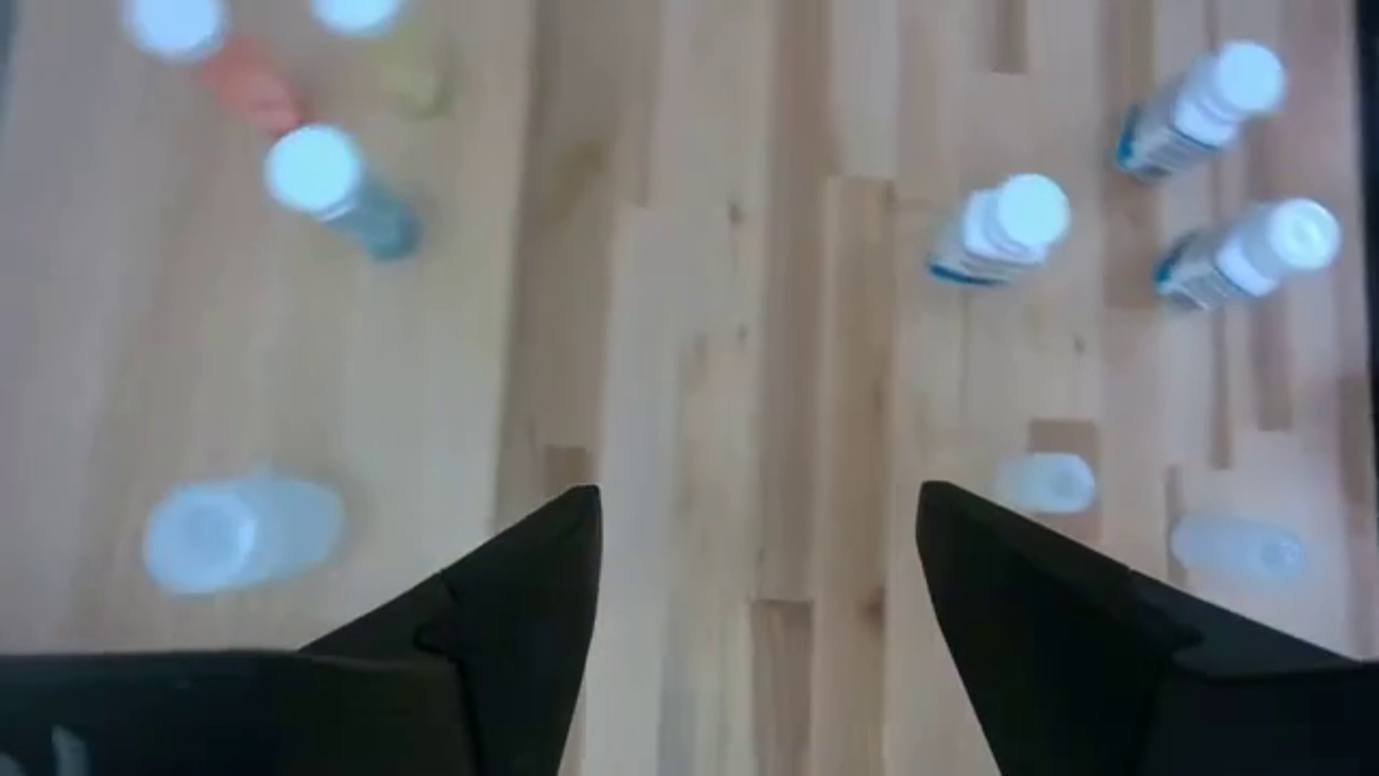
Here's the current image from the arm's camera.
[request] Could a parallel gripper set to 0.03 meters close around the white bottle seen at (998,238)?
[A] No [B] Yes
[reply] A
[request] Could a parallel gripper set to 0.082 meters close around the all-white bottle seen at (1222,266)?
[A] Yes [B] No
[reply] A
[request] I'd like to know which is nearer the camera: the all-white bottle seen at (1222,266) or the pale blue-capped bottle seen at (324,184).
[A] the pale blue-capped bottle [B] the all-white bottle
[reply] A
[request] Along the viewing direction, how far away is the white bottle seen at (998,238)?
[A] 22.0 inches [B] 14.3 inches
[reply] B
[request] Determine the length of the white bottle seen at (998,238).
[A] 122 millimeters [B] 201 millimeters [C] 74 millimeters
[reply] C
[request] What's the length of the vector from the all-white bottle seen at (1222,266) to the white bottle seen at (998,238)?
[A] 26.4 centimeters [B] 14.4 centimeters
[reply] B
